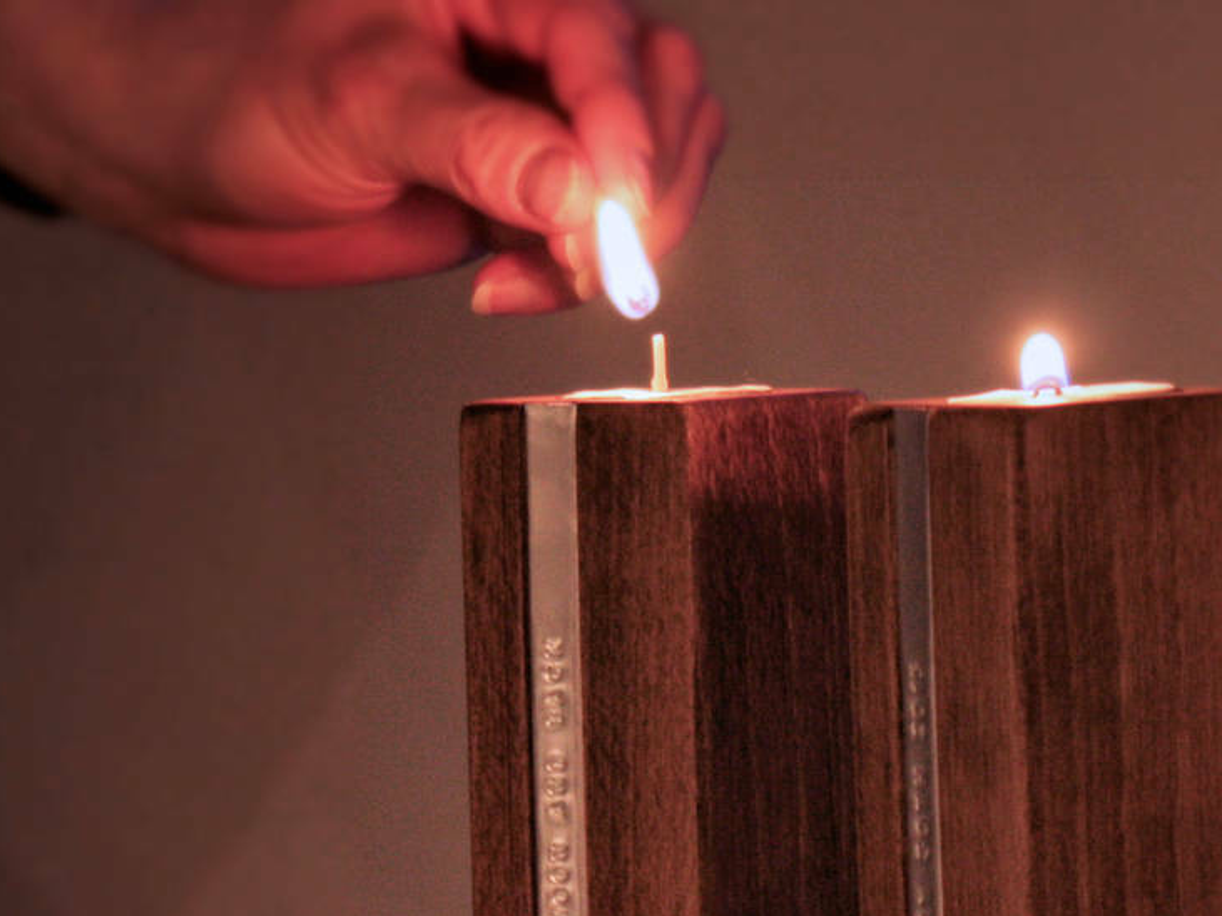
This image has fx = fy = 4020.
the lit tealight at (1057, 380) overall length - 39 mm.
viewer distance to the lit tealight at (1057, 380) - 684 mm.
